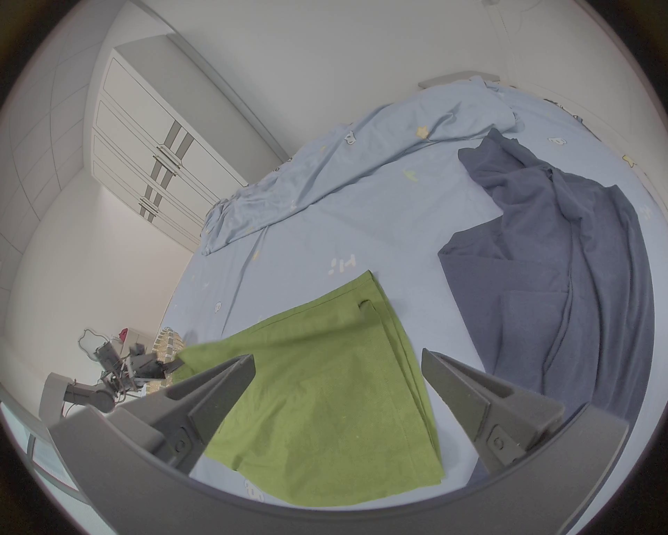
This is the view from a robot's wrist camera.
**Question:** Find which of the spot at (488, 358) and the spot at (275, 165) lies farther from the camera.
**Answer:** The spot at (275, 165) is the more distant one.

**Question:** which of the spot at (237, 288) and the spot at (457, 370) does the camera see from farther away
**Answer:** Farther: the spot at (237, 288)

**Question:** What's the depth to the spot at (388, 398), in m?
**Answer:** Its depth is about 0.153 meters.

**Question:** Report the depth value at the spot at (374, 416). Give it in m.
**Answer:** Somewhere near 0.146 meters.

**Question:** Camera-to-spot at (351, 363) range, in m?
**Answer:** I'd say 0.191 meters.

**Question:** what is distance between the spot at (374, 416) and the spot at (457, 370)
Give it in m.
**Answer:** It comes to 0.135 meters.

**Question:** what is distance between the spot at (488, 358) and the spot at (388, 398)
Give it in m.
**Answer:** Estimated: 0.107 meters.

